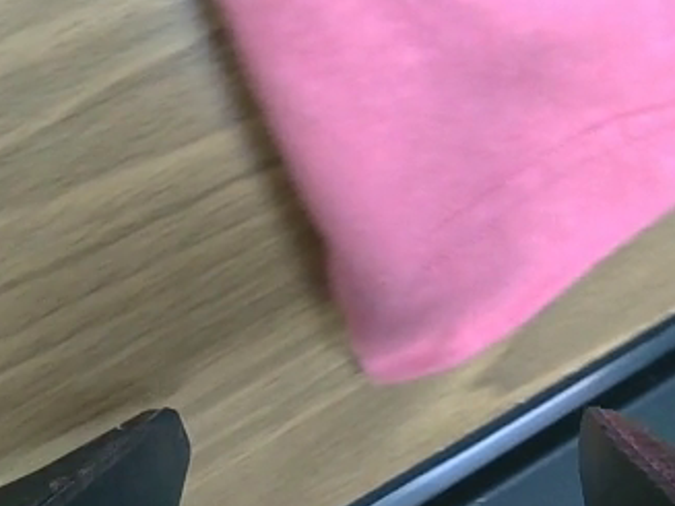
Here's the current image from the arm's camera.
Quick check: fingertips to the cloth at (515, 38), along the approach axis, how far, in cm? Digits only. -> 6.0
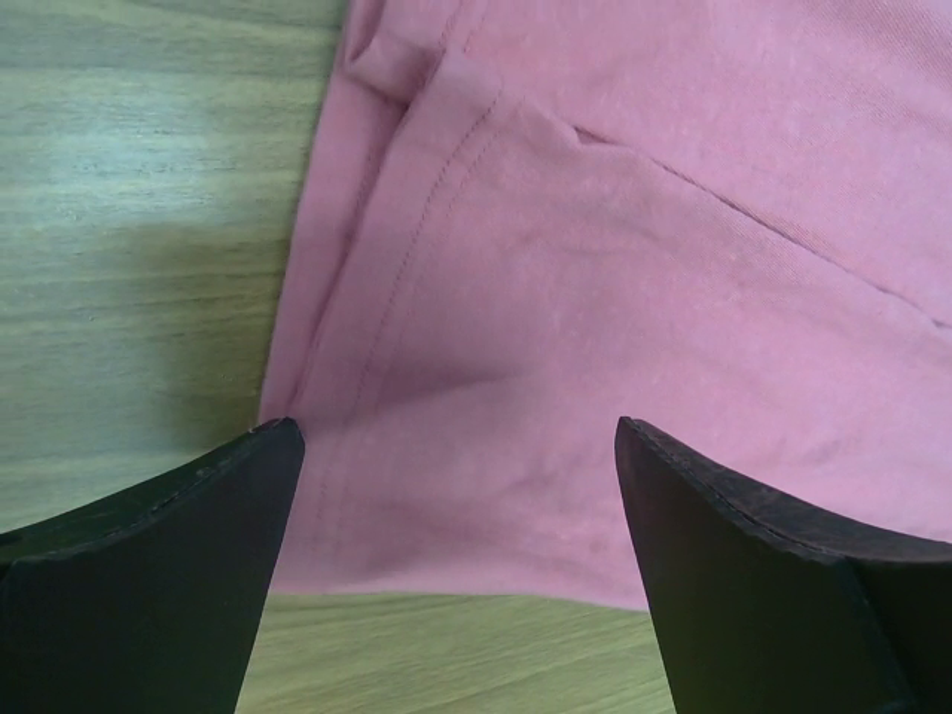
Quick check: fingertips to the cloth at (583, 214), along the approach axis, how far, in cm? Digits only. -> 5.4
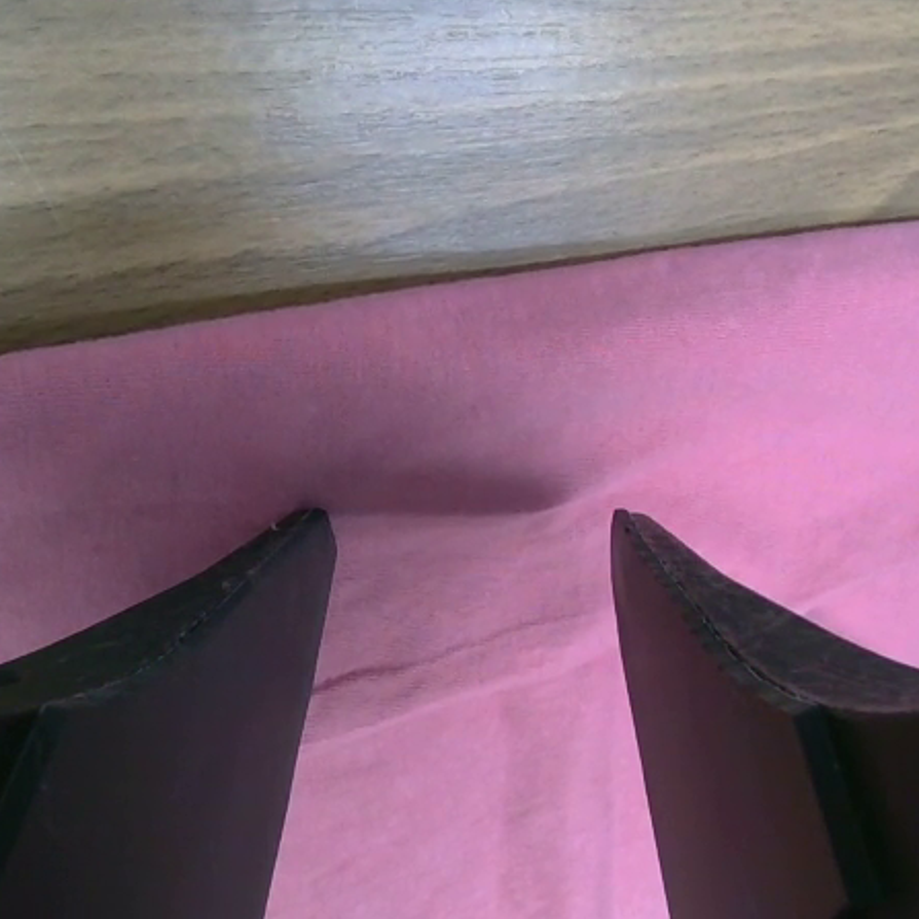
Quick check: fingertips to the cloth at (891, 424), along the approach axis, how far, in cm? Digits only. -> 5.8
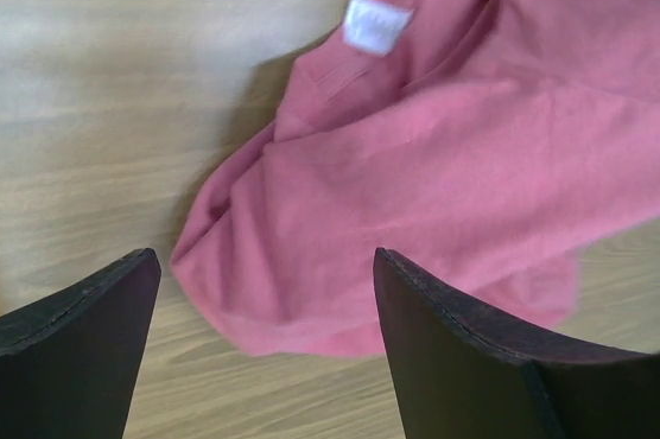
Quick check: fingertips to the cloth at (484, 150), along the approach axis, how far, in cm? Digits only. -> 8.3
